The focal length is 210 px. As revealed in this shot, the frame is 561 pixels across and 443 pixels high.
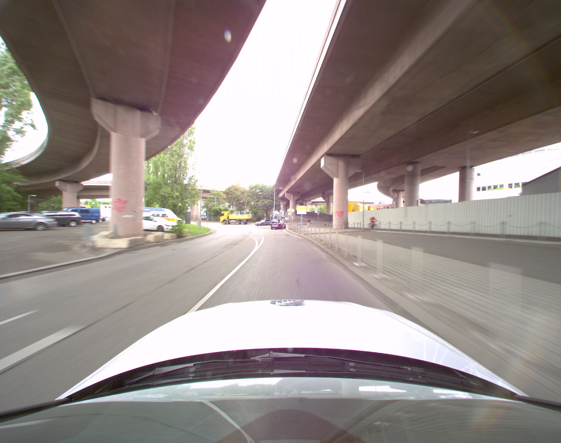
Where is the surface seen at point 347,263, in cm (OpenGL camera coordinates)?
(202, -138, -672)

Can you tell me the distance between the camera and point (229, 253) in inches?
395

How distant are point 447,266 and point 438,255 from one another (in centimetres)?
170

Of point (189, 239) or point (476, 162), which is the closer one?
point (189, 239)

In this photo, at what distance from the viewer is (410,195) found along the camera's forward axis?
1227 inches

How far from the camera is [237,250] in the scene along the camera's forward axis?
11121mm

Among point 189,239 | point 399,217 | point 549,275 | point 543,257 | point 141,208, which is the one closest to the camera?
point 549,275

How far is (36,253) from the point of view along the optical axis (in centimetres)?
843

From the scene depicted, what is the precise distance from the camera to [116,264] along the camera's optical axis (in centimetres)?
761

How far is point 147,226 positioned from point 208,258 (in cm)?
1523

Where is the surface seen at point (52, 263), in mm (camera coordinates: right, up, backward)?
(-8138, -1499, -7372)

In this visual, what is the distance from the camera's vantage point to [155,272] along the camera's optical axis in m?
6.40

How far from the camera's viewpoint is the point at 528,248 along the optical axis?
836 centimetres

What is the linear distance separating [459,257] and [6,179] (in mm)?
49812

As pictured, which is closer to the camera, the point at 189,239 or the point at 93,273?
the point at 93,273

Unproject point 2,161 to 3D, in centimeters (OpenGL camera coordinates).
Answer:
(-3858, 789, -2877)

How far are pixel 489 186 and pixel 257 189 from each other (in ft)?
204

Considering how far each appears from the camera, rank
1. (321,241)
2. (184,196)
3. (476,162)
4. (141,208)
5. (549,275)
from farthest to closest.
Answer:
(184,196)
(476,162)
(141,208)
(321,241)
(549,275)

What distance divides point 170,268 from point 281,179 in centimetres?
5853

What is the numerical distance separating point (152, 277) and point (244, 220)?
161 feet

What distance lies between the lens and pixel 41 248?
9397 millimetres

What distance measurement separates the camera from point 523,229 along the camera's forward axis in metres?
13.3

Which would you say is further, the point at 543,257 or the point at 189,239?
the point at 189,239
